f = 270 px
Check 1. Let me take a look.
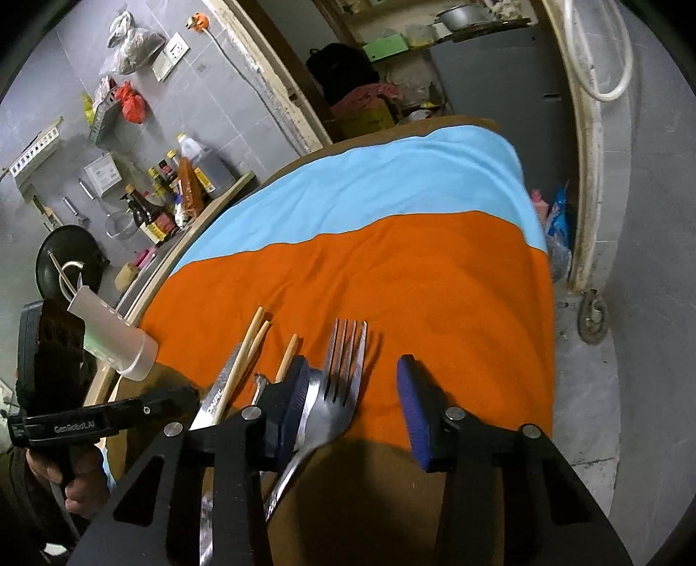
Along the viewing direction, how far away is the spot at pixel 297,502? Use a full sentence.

From where the picture was taken, the spot at pixel 297,502 is about 9.3cm away.

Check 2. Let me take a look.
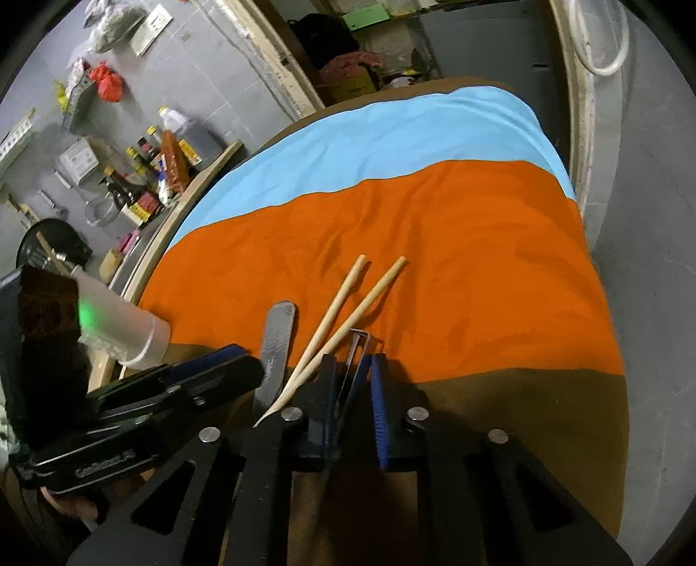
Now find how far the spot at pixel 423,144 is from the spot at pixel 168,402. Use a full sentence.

From the spot at pixel 168,402 to the spot at pixel 423,144 it is 24.8cm.

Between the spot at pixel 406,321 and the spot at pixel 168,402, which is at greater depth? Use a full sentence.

In terms of distance to the camera, between the spot at pixel 406,321 and the spot at pixel 168,402 the larger belongs to the spot at pixel 406,321.

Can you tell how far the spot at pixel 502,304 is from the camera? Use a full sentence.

Measured from the camera, the spot at pixel 502,304 is 11.3cm away.

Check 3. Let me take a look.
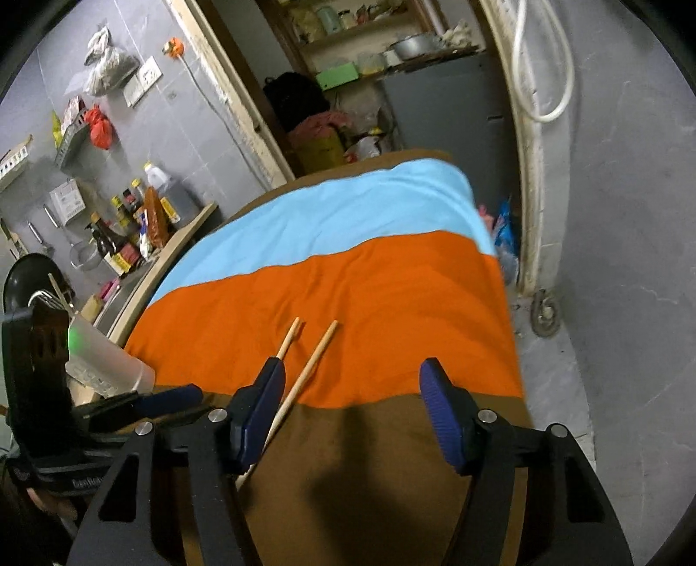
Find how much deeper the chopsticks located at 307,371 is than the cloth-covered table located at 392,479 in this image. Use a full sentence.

From the viewpoint, the chopsticks located at 307,371 are farther than the cloth-covered table located at 392,479 by approximately 6.6cm.

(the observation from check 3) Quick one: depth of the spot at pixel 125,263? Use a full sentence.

Seen from the camera, the spot at pixel 125,263 lies at a depth of 67.4cm.

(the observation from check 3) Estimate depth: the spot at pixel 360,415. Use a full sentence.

The distance between the lens and the spot at pixel 360,415 is 14.8cm.

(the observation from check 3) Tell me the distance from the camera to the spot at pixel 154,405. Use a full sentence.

The photo places the spot at pixel 154,405 at a depth of 15.4cm.

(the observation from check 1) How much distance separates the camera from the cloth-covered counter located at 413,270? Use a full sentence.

Measured from the camera, the cloth-covered counter located at 413,270 is 15.6cm away.

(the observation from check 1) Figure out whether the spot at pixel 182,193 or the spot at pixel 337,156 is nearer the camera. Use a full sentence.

Of the spot at pixel 337,156 and the spot at pixel 182,193, the camera is closer to the spot at pixel 337,156.

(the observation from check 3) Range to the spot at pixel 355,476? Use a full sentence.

The estimated depth of the spot at pixel 355,476 from the camera is 12.1cm.

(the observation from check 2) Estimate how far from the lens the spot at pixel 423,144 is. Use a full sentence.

The z-distance from the camera to the spot at pixel 423,144 is 19.7cm.

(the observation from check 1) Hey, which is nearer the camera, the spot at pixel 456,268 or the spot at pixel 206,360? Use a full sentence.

Of the spot at pixel 456,268 and the spot at pixel 206,360, the camera is closer to the spot at pixel 456,268.

